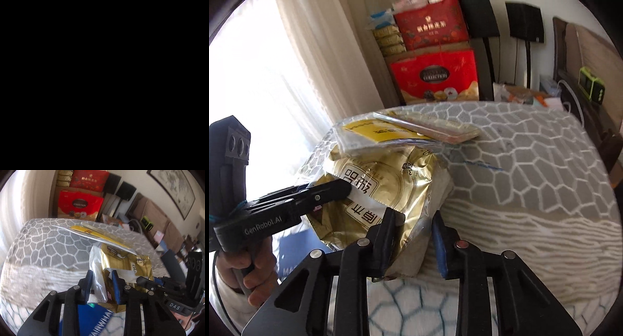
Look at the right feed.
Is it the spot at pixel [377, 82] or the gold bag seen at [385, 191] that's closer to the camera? The gold bag seen at [385, 191]
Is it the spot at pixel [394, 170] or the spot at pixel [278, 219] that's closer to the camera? The spot at pixel [278, 219]
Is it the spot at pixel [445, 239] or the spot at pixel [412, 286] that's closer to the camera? The spot at pixel [445, 239]
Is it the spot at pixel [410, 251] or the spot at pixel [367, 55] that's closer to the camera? The spot at pixel [410, 251]
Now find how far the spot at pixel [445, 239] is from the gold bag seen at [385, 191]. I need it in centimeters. 5.9 cm
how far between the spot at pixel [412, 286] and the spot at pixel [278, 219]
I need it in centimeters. 11.8 cm
